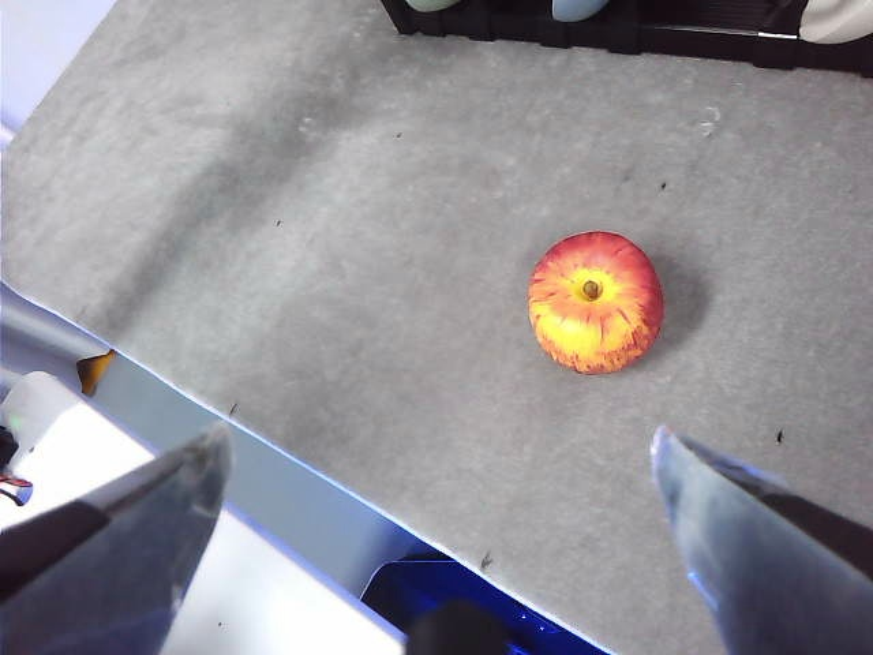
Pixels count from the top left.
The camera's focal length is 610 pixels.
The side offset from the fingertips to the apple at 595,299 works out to 3 inches to the right.
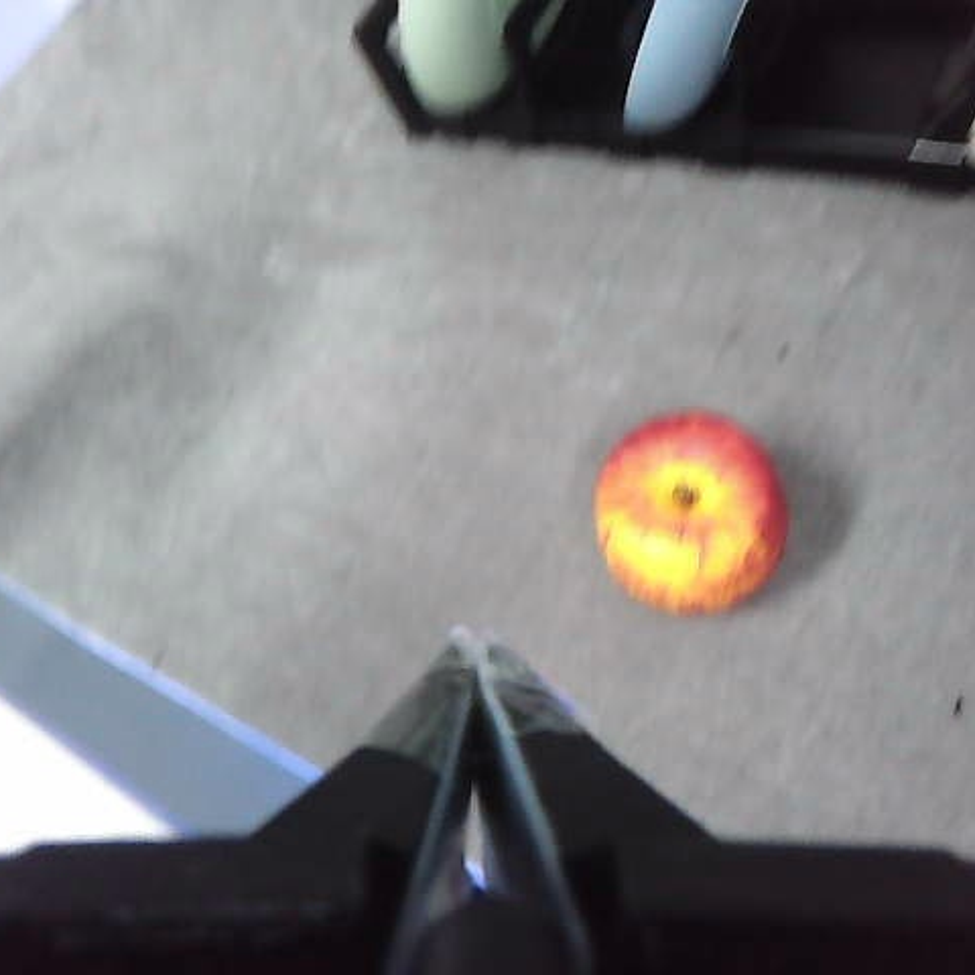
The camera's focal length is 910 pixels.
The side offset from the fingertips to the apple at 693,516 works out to 3 inches to the right.
